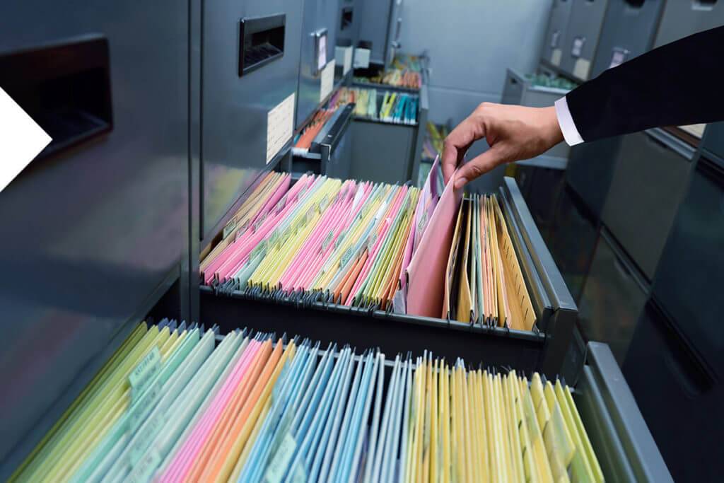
Guess the length of the white label tag near (279, 126). Give it in metres. -> 0.13 meters
What's the range from the camera to the white shirt cuff near (567, 123)? Give it in metres. -> 1.21 meters
